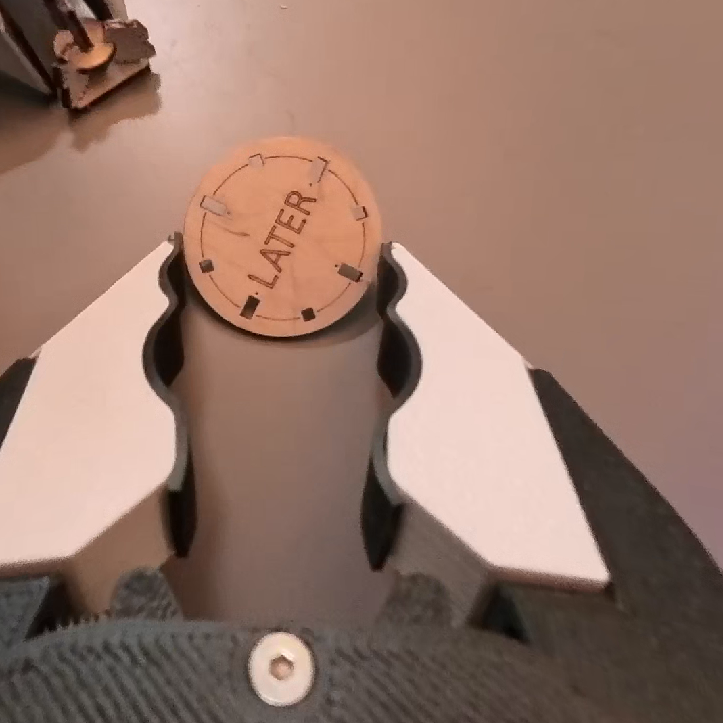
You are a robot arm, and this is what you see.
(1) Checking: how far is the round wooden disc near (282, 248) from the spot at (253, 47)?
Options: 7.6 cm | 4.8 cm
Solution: 7.6 cm
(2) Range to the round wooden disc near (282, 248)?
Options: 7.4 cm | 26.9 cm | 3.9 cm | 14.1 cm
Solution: 14.1 cm
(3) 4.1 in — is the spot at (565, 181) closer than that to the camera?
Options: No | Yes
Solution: No
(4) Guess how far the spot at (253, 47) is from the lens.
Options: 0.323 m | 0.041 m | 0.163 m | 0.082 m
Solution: 0.163 m
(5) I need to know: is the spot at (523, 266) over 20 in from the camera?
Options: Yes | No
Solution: No
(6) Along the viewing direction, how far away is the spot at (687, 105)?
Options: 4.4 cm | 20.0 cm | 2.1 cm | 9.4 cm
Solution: 20.0 cm
